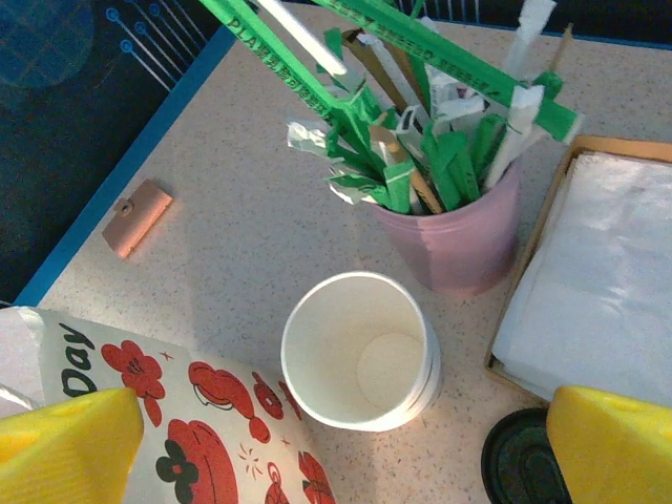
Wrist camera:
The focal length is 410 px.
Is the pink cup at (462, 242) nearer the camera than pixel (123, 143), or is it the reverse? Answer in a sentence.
The pink cup at (462, 242) is the nearer one.
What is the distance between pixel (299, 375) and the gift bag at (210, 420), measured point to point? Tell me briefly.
Estimated: 0.059 m.
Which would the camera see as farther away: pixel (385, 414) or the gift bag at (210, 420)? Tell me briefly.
the gift bag at (210, 420)
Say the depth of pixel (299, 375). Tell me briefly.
0.248 m.
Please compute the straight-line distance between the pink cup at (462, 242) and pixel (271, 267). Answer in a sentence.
I get 0.252 m.
